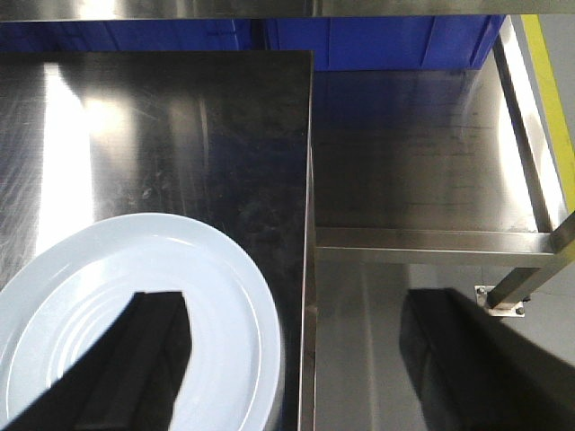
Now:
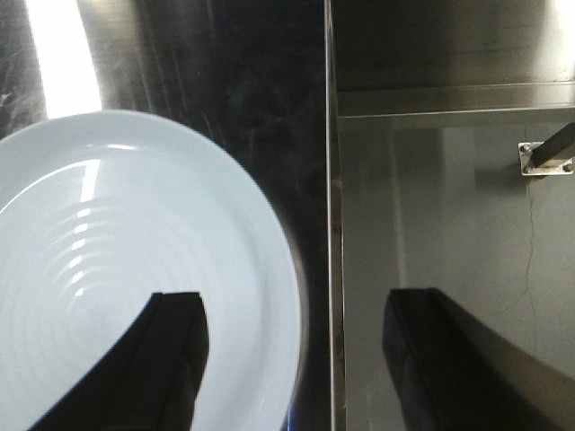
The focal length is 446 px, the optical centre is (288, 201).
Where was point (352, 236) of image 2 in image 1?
[326, 366]
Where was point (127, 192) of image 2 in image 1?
[163, 270]
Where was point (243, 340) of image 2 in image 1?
[237, 378]
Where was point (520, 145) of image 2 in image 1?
[476, 288]
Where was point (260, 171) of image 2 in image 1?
[257, 262]
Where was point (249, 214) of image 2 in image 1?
[249, 287]
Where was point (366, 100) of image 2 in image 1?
[339, 234]
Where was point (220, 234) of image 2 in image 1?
[227, 302]
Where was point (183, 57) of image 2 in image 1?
[211, 184]
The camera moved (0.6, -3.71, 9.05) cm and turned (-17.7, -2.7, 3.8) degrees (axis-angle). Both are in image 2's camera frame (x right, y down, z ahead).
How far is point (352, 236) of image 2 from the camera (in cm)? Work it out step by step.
Same point in image 1: (326, 366)
Lens distortion: small
Corrected for the turn = (326, 366) rotated by (17.7, 2.7, -3.8) degrees = (350, 218)
Disparity in y = 218 - 236 = -18 px
Pixels from centre = 218 - 201 = 17 px
Depth = (focal length * move down - pixels from centre * move ahead) / disparity = (446 * (-3.71) - 17 * 9.05) / (-18) = (-1654.66 - 153.85) / (-18) = -1808.51 / (-18) = 100.5 cm
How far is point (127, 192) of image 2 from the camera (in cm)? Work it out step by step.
Same point in image 1: (163, 270)
Lens distortion: small
Corrected for the turn = (163, 270) rotated by (17.7, 2.7, -3.8) degrees = (186, 139)
Disparity in x = 186 - 127 = 59 px
Pixels from centre = 186 - 288 = -102 px
Depth = (focal length * move right - pixels from centre * move ahead) / disparity = (446 * 0.6 - (-102) * 9.05) / 59 = (267.6 - (-923.1)) / 59 = 1190.7 / 59 = 20.2 cm
